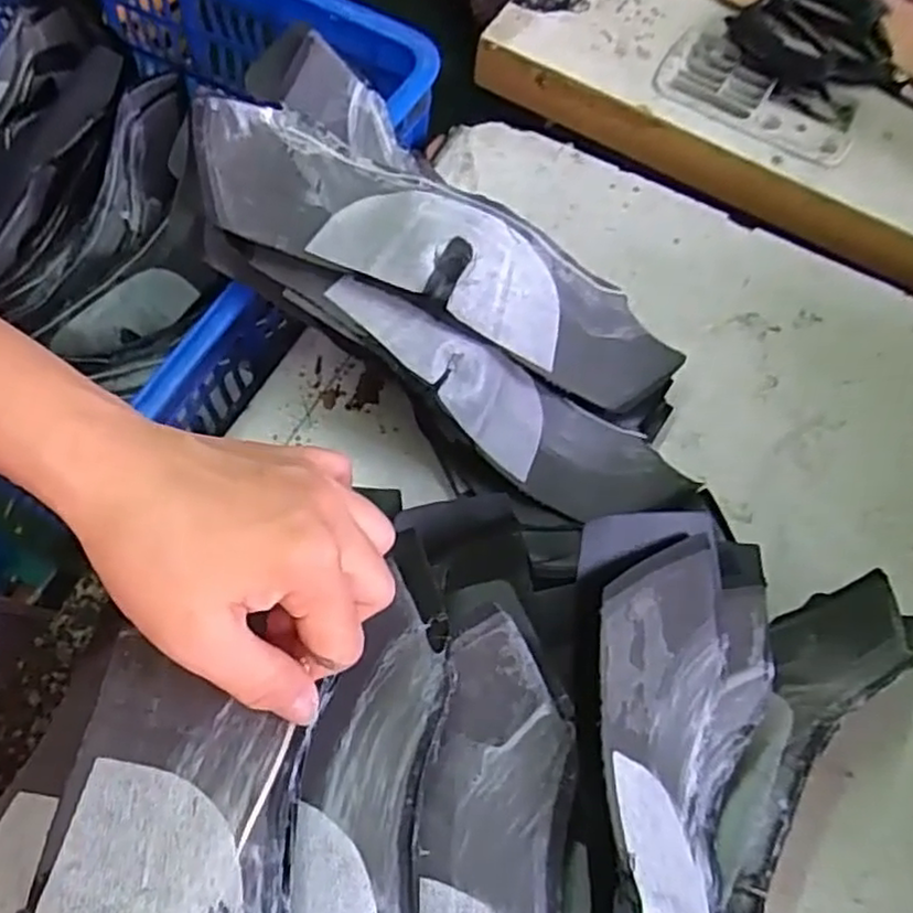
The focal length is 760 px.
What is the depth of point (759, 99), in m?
0.561
